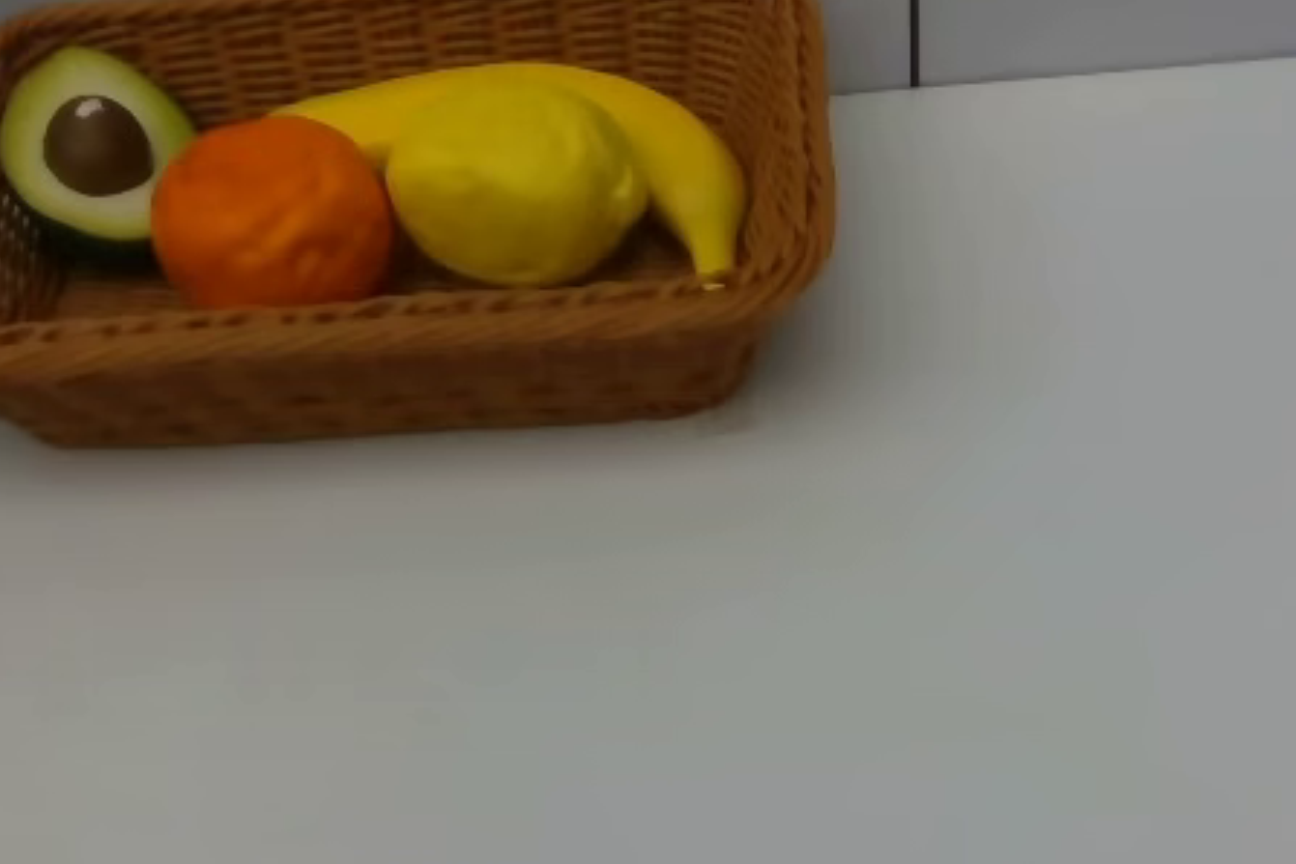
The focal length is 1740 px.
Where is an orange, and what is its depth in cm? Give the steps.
Pixel: (271, 213)
Edge pixels: (152, 211), (389, 211)
Apparent size = 389 - 152 = 237 px
Real size ≈ 7.3 cm
Distance = focal length × real size / apparent size = 1740 × 7.3 / 237 = 53.6 cm
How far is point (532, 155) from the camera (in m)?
0.536
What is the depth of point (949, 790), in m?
0.450
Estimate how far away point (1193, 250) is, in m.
0.591
